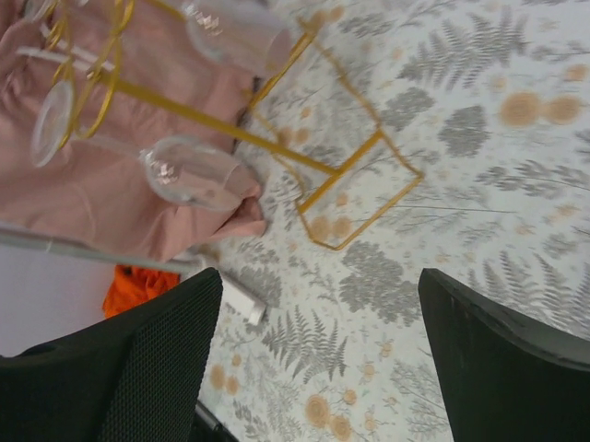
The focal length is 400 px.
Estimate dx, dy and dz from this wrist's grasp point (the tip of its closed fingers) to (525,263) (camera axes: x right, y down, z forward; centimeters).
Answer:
(21.2, 2.1, 21.7)

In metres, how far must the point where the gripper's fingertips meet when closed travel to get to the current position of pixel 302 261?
0.42

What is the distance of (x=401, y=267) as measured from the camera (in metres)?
0.46

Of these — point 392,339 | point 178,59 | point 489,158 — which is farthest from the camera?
point 178,59

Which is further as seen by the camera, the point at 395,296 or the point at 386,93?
the point at 386,93

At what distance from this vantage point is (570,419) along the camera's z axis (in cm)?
5.6

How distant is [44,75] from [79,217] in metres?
0.17

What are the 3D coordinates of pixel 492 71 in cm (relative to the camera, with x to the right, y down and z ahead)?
(21.9, -16.6, 42.7)

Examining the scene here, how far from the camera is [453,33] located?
0.47 m

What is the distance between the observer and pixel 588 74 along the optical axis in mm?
359

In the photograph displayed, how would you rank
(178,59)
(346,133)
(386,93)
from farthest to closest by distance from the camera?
(178,59), (346,133), (386,93)

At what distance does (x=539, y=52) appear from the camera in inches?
15.53

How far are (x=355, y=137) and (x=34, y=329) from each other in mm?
654

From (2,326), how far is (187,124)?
0.47 metres

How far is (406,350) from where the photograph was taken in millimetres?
434

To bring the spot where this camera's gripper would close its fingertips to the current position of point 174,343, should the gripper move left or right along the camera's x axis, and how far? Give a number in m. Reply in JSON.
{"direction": "left", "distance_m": 0.040}

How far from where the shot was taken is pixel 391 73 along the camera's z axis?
20.67 inches

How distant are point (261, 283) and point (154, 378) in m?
0.53

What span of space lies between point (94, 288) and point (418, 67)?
2.283 feet

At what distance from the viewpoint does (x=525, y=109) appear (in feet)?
1.29

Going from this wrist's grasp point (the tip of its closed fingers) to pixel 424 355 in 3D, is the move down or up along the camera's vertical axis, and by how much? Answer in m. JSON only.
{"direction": "down", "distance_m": 0.126}

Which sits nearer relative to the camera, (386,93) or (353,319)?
(353,319)

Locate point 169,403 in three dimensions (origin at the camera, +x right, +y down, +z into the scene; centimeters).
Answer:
(-3.1, 4.6, 10.1)

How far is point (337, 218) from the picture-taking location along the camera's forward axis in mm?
540

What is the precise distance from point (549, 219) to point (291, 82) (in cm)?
45.5

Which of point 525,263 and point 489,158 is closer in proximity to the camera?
point 525,263

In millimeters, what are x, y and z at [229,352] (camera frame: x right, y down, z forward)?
(-104, 210, 643)
